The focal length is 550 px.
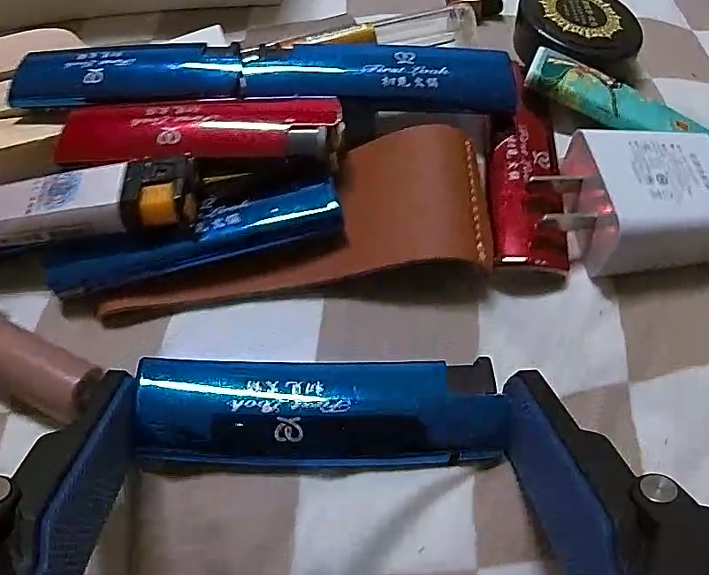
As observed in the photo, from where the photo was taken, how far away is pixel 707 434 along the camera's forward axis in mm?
111

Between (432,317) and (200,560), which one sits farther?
(432,317)

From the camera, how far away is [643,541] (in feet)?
0.218

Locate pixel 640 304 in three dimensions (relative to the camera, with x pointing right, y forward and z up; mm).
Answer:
(75, 130, -6)

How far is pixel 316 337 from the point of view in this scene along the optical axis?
130 millimetres

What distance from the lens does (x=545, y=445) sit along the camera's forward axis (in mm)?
92

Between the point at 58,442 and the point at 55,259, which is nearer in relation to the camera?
the point at 58,442

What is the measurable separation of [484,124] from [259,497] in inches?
4.69

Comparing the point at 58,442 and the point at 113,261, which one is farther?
the point at 113,261

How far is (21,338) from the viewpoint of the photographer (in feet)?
0.371

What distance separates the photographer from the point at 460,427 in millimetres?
109

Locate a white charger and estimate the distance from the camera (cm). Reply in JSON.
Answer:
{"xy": [656, 202], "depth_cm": 12.0}

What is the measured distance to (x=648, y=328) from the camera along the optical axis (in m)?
0.126

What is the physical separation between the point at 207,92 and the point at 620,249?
0.390ft

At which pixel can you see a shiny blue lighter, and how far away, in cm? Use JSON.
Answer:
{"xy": [293, 405], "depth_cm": 10.7}

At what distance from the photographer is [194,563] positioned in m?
0.103

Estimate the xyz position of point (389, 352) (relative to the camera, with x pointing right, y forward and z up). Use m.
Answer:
(0.008, 0.128, -0.015)

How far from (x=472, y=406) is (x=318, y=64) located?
0.333 ft

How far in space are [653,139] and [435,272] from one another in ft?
0.235
